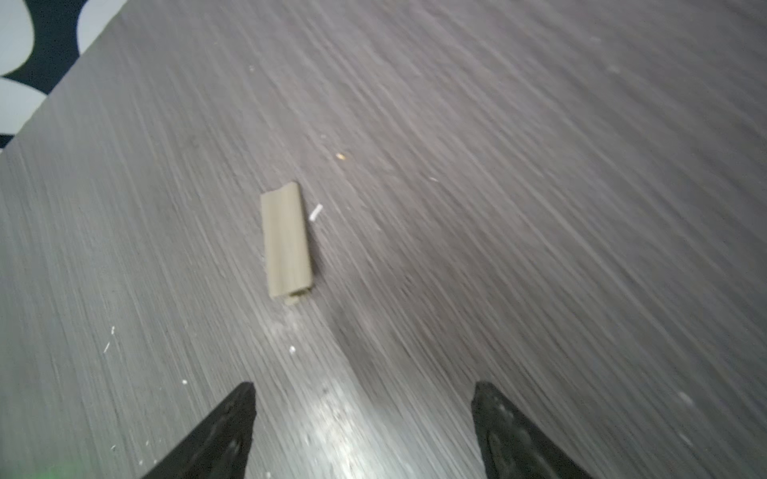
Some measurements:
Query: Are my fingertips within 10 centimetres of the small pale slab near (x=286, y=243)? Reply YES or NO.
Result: YES.
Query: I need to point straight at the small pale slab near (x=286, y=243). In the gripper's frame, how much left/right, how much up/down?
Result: Left by 4.1 centimetres, up by 2.3 centimetres.
